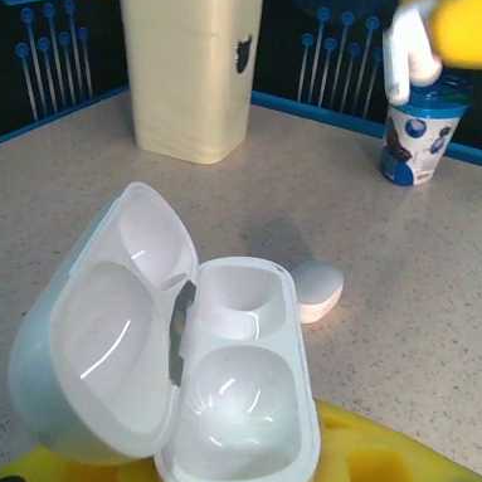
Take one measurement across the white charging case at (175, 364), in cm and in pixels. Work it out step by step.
Actual size ≈ 3.9 cm
Opposite edges: (49, 284), (318, 456)
Apparent size = √((318 − 49)² + (456 − 284)²) = 319 px
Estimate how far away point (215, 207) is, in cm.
51.4
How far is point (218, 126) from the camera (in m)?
0.56
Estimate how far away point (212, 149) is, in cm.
57.6
